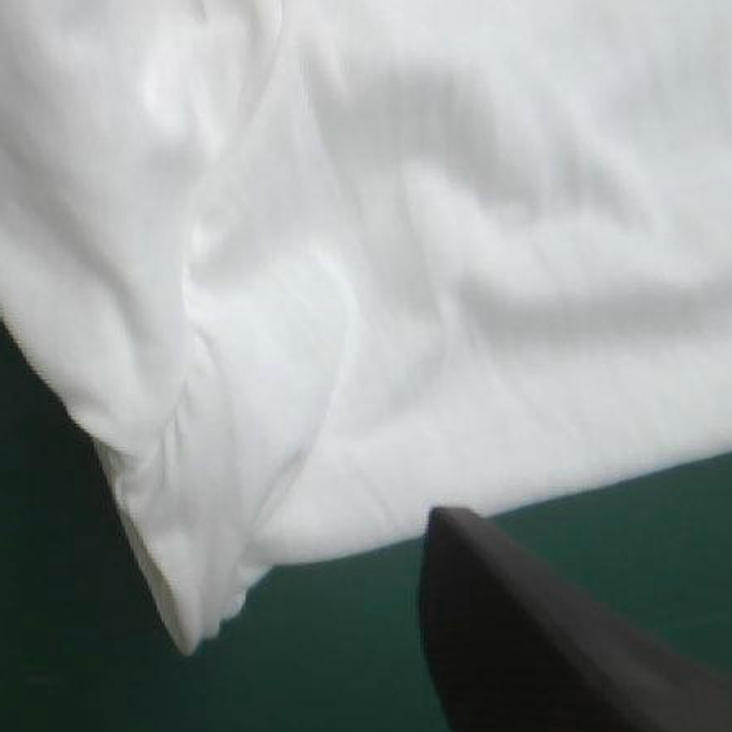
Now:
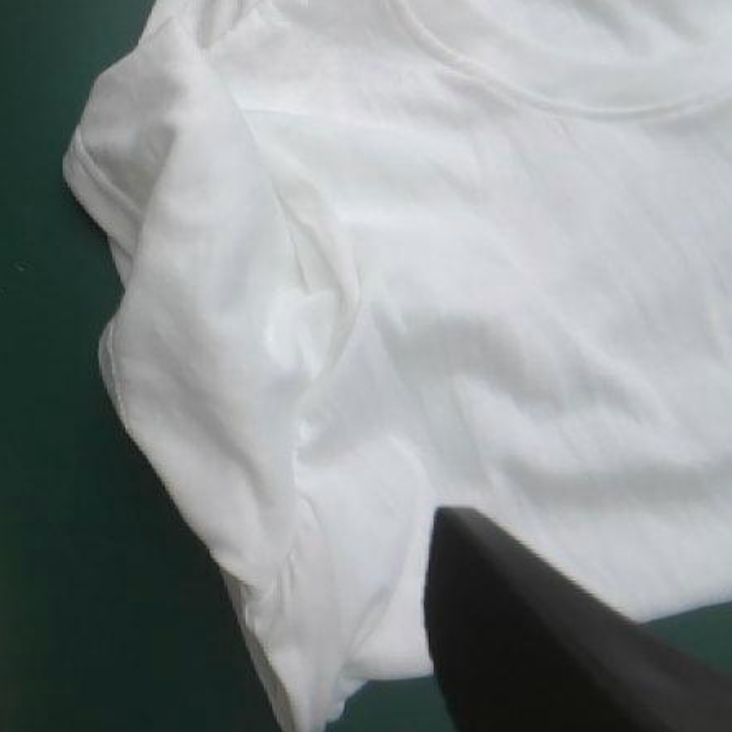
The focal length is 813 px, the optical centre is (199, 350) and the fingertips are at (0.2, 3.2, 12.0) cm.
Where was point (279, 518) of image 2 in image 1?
[162, 360]
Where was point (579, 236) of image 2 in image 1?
out of view
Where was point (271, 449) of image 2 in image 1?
[150, 259]
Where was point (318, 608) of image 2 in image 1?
[212, 479]
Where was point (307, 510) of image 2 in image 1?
[201, 349]
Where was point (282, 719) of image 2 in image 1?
[167, 618]
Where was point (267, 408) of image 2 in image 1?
[145, 196]
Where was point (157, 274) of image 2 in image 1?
out of view
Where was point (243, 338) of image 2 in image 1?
[107, 83]
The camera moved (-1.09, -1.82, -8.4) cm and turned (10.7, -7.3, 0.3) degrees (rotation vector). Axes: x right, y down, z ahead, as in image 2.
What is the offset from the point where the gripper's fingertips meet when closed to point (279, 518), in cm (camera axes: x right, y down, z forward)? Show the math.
Match in image 1: (162, 360)
Lens distortion: small
Corrected for the turn = (162, 360) rotated by (-10.7, 7.3, -0.3) degrees = (267, 514)
Disparity in x = 267 - 279 = -12 px
Pixels from centre = 267 - 199 = 68 px
Depth = (focal length * move right - pixels from centre * move ahead) / disparity = (813 * (-1.09) - 68 * (-8.4)) / (-12) = (-886.17 - (-571.2)) / (-12) = -314.97 / (-12) = 26.2 cm
Right of the camera = (x - centre x) * depth / focal length = (279 - 199) * 26.2 / 813 = 2.6 cm
Down from the camera = (y - centre y) * depth / focal length = (518 - 350) * 26.2 / 813 = 5.4 cm
Offset = (right, down, depth) - fingertips = (2.6, 5.4, 26.2) - (0.2, 3.2, 12.0) = (2.4, 2.2, 14.2) cm
Between the fingers? no
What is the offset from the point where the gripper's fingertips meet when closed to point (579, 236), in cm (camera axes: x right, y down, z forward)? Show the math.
Match in image 1: out of view, so can't triangulate
Depth by eye ≈ 30.7 cm
Right of the camera = (x - centre x) * depth / focal length = (579 - 199) * 30.7 / 813 = 14.3 cm
Down from the camera = (y - centre y) * depth / focal length = (236 - 350) * 30.7 / 813 = -4.3 cm
Offset = (right, down, depth) - fingertips = (14.3, -4.3, 30.7) - (0.2, 3.2, 12.0) = (14.1, -7.5, 18.7) cm
Between the fingers? no
